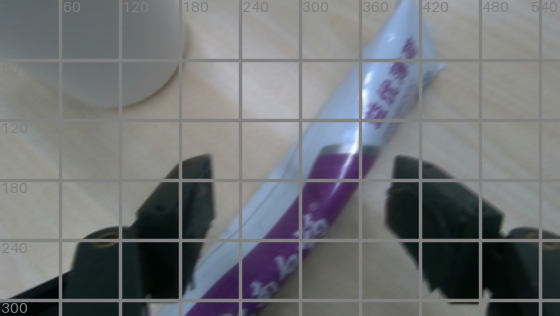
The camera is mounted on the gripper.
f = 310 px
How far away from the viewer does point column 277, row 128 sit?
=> 14.8 centimetres
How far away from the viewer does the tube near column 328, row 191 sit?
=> 11.8 centimetres
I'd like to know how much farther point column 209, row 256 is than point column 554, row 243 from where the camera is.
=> 6.9 centimetres
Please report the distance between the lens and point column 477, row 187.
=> 13.6 centimetres
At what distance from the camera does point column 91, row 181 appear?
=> 14.8 centimetres
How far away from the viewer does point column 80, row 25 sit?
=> 9.3 centimetres
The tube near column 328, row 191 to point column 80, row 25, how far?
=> 9.9 centimetres
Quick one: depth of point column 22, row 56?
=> 9.8 centimetres
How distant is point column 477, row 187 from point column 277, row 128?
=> 9.1 centimetres
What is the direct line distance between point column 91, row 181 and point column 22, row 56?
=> 6.8 centimetres
